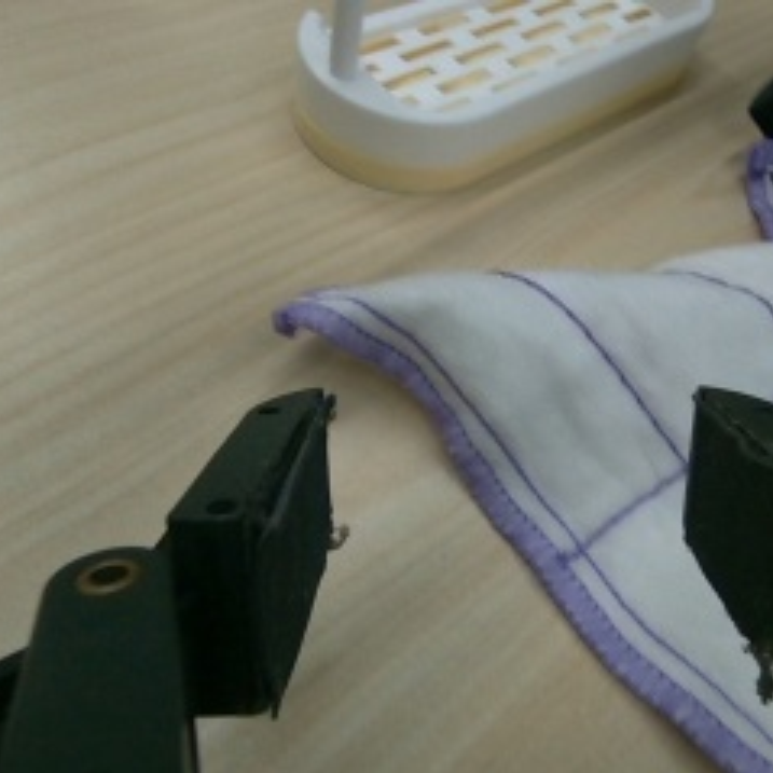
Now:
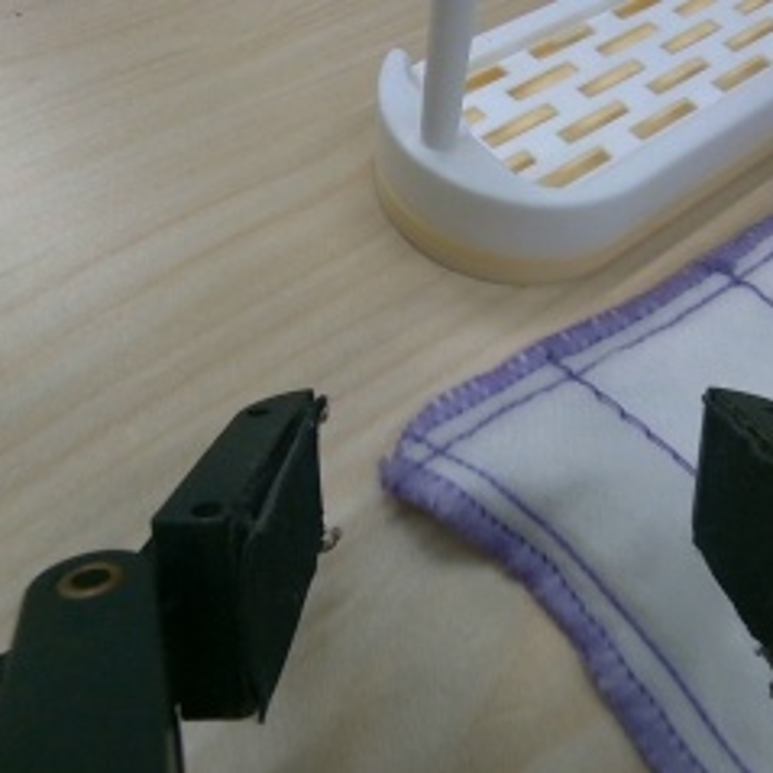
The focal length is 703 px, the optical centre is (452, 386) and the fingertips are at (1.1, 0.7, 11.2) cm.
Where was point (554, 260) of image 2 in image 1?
[428, 170]
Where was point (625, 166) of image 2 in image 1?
[483, 104]
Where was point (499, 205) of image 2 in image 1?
[385, 119]
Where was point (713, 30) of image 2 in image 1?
[561, 28]
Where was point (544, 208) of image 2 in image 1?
[418, 123]
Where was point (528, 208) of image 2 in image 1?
[406, 122]
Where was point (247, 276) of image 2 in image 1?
[187, 172]
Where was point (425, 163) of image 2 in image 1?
[331, 87]
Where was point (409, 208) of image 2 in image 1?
[319, 128]
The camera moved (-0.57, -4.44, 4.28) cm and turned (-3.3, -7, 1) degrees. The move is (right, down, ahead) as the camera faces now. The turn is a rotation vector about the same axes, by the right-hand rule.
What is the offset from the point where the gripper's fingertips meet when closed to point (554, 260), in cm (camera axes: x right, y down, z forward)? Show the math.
In image 1: (428, 170)
Lens distortion: small
Without the rotation = (428, 170) rotated by (3.3, 7, -1) degrees = (510, 124)
Shift in y = 124 − 260 = -136 px
Pixels from centre = 124 − 386 = -262 px
Depth = (focal length × move down − pixels from centre × move ahead) / shift = (703 × (-4.44) − (-262) × 4.28) / (-136) = (-3121.32 − (-1121.36)) / (-136) = -1999.96 / (-136) = 14.7 cm
Right of the camera = (x − centre x) × depth / focal length = (554 − 452) × 14.7 / 703 = 2.1 cm
Down from the camera = (y − centre y) × depth / focal length = (260 − 386) × 14.7 / 703 = -2.6 cm
Offset = (right, down, depth) − fingertips = (2.1, -2.6, 14.7) − (1.1, 0.7, 11.2) = (1.0, -3.3, 3.5) cm
Would closing now pinch that exact spot? no
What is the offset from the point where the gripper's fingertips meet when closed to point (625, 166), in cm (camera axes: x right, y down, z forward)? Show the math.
In image 1: (483, 104)
Lens distortion: small
Without the rotation = (483, 104) rotated by (3.3, 7, -1) degrees = (566, 51)
Shift in y = 51 − 166 = -115 px
Pixels from centre = 51 − 386 = -335 px
Depth = (focal length × move down − pixels from centre × move ahead) / shift = (703 × (-4.44) − (-335) × 4.28) / (-115) = (-3121.32 − (-1433.8)) / (-115) = -1687.52 / (-115) = 14.7 cm
Right of the camera = (x − centre x) × depth / focal length = (625 − 452) × 14.7 / 703 = 3.6 cm
Down from the camera = (y − centre y) × depth / focal length = (166 − 386) × 14.7 / 703 = -4.6 cm
Offset = (right, down, depth) − fingertips = (3.6, -4.6, 14.7) − (1.1, 0.7, 11.2) = (2.5, -5.3, 3.5) cm
Would closing now pinch that exact spot? no
